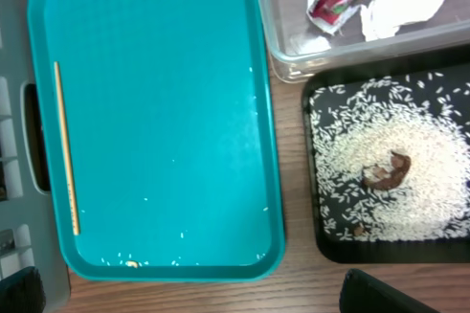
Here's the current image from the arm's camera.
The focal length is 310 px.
Taken left-right from the claw, the black tray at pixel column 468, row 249 is located 10.4 inches right.
The forward distance from the fingertips along the gripper's axis to the black tray is 6.5 inches.
